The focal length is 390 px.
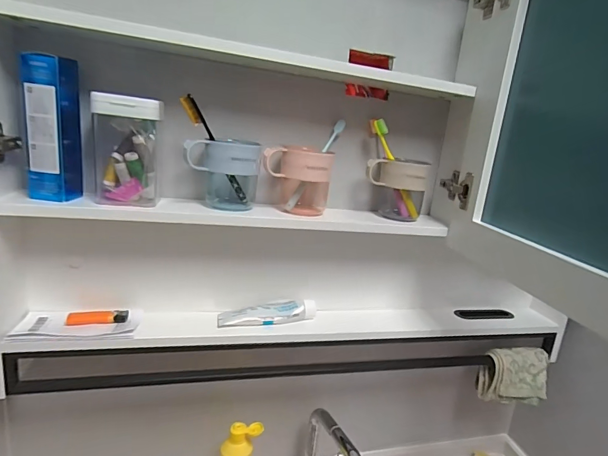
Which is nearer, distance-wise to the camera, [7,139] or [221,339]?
[7,139]

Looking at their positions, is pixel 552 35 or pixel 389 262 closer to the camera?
pixel 552 35

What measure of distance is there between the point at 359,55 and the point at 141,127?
1.220ft

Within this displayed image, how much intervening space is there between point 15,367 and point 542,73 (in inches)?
34.57

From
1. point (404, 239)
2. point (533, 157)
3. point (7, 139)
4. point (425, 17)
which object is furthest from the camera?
point (404, 239)

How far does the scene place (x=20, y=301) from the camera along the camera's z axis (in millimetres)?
614

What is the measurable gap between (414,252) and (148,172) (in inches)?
20.57

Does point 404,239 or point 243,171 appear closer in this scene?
point 243,171

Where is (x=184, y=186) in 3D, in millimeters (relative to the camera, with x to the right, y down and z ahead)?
(-190, -67, 647)

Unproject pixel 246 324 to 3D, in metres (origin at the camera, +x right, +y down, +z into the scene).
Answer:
(-0.094, 0.162, 0.664)

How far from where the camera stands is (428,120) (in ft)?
2.301

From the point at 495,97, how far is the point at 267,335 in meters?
0.516

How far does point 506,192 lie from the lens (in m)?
0.637

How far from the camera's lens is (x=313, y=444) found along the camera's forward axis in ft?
2.589

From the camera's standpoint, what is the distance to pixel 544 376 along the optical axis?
2.469ft

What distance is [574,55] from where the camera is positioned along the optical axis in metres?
0.496

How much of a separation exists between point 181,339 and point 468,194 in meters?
0.506

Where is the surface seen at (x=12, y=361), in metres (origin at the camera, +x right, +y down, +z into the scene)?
(-0.405, 0.188, 0.581)

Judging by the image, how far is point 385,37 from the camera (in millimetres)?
666

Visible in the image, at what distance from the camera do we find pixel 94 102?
20.59 inches

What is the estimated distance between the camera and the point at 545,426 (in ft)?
2.731

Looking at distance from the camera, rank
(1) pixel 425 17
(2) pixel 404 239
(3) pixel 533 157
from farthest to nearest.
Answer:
1. (2) pixel 404 239
2. (1) pixel 425 17
3. (3) pixel 533 157

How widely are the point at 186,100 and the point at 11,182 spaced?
0.258m
